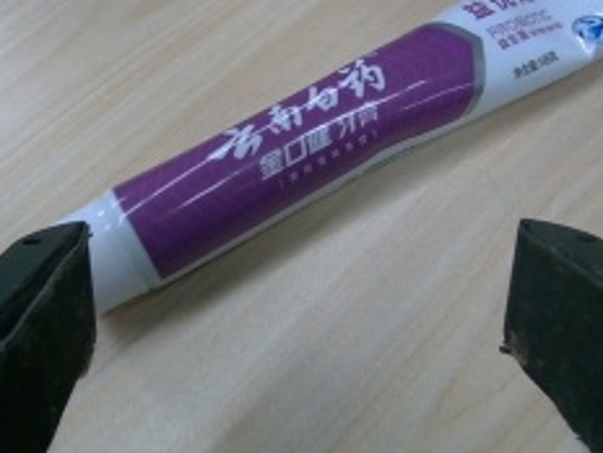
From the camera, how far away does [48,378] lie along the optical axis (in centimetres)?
7.6

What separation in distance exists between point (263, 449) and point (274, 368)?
2.0 cm

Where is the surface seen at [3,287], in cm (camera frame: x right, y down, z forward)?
(-3.9, 0.8, 7.2)

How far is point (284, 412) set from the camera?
0.145 metres

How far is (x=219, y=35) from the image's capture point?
0.690ft

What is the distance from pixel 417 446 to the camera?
5.51 inches

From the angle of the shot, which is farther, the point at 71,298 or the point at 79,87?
the point at 79,87

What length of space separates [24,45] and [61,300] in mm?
176

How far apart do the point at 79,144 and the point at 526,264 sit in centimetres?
15.4

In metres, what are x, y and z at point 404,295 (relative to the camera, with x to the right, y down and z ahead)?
(0.028, 0.019, 0.158)

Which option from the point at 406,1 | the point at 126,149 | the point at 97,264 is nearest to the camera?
the point at 97,264

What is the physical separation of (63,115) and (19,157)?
0.85 inches

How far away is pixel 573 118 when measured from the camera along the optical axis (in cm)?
18.1

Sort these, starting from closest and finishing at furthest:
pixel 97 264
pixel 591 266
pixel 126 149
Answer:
pixel 591 266, pixel 97 264, pixel 126 149

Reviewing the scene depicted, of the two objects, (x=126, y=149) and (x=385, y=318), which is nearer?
(x=385, y=318)

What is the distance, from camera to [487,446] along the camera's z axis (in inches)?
5.48

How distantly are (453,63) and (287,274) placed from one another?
3.02 inches

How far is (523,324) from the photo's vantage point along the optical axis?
9.2 cm

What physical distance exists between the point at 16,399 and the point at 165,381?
0.086 metres

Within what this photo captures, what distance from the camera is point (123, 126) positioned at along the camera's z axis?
0.193 m

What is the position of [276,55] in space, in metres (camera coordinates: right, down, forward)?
(-0.009, -0.062, 0.203)

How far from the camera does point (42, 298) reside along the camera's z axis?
0.245 ft

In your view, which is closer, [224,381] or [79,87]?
[224,381]
